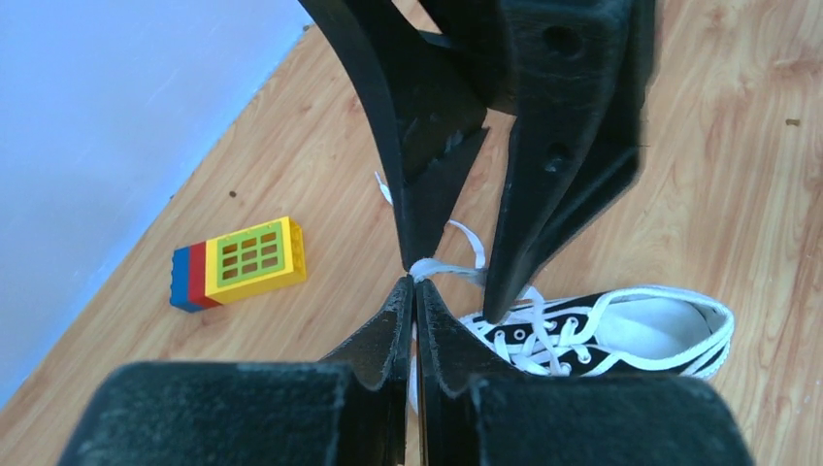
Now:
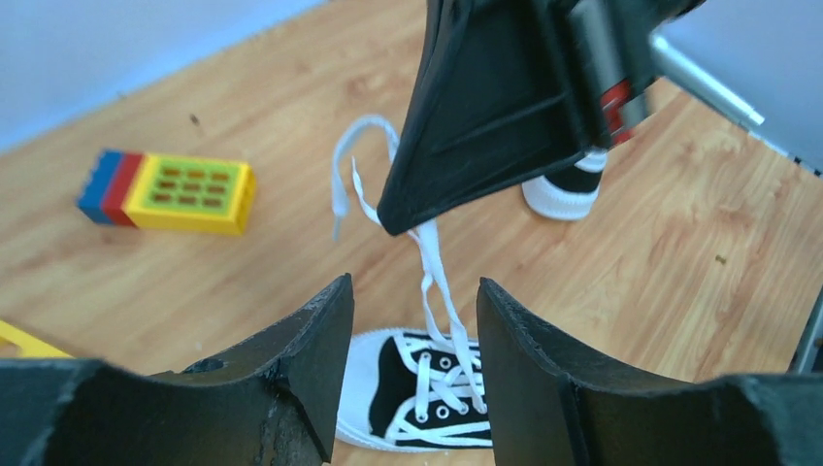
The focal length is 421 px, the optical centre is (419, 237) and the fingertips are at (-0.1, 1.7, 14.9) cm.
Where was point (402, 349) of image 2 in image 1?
[475, 333]
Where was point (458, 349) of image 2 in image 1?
[534, 313]
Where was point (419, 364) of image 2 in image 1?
[495, 343]
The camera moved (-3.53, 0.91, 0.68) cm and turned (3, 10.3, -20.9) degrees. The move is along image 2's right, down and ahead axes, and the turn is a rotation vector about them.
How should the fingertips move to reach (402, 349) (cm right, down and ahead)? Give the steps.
Match in image 1: (475, 333)
Lens distortion: small
Corrected for the turn = (475, 333) rotated by (-3, -10.3, 20.9) degrees = (358, 356)
Disparity in x = 358 - 402 = -44 px
Pixels from centre = 358 - 419 = -61 px
Depth = (focal length * move right - pixels from centre * move ahead) / disparity = (421 * (-3.53) - (-61) * 0.68) / (-44) = (-1486.13 - (-41.48)) / (-44) = -1444.65 / (-44) = 32.8 cm
Right of the camera = (x - centre x) * depth / focal length = (402 - 419) * 32.8 / 421 = -1.3 cm
Down from the camera = (y - centre y) * depth / focal length = (349 - 237) * 32.8 / 421 = 8.7 cm
From the fingertips = (right, down, depth) - fingertips = (-1.3, 8.7, 32.8) - (-0.1, 1.7, 14.9) = (-1.2, 7.0, 17.9) cm
Between the fingers? no
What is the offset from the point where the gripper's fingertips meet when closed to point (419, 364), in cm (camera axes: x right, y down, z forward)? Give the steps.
Match in image 1: (495, 343)
Lens distortion: small
Corrected for the turn = (495, 343) rotated by (-3, -10.3, 20.9) degrees = (374, 372)
Disparity in x = 374 - 419 = -45 px
Pixels from centre = 374 - 419 = -45 px
Depth = (focal length * move right - pixels from centre * move ahead) / disparity = (421 * (-3.53) - (-45) * 0.68) / (-45) = (-1486.13 - (-30.6)) / (-45) = -1455.53 / (-45) = 32.3 cm
Right of the camera = (x - centre x) * depth / focal length = (419 - 419) * 32.3 / 421 = 0.0 cm
Down from the camera = (y - centre y) * depth / focal length = (364 - 237) * 32.3 / 421 = 9.7 cm
From the fingertips = (right, down, depth) - fingertips = (0.0, 9.7, 32.3) - (-0.1, 1.7, 14.9) = (0.1, 8.0, 17.4) cm
Between the fingers? no
